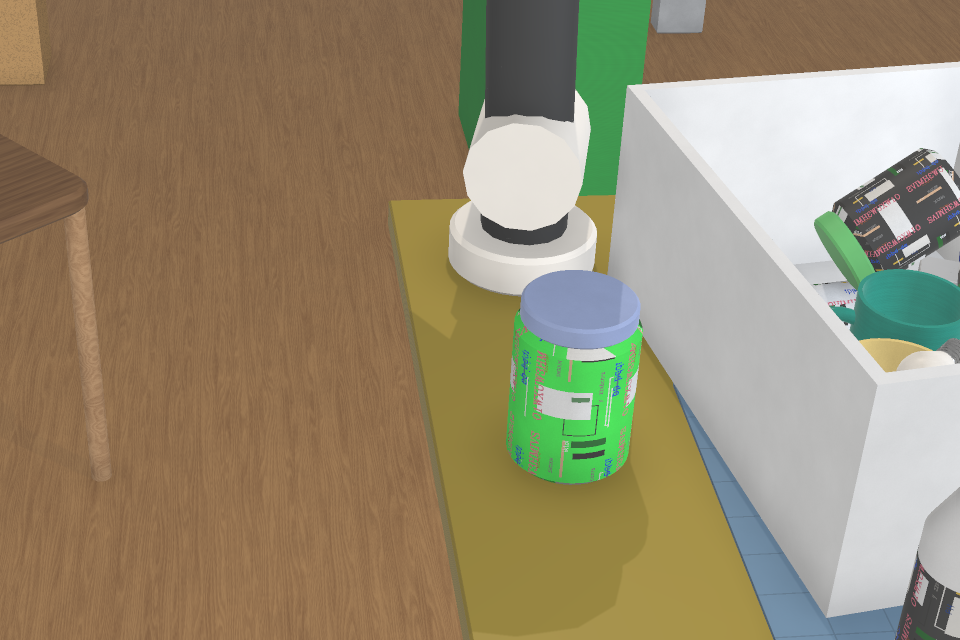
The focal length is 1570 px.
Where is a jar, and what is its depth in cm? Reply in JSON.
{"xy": [893, 217], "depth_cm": 111.0}
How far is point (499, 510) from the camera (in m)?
1.017
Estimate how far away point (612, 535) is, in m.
1.001
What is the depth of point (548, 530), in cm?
100.2
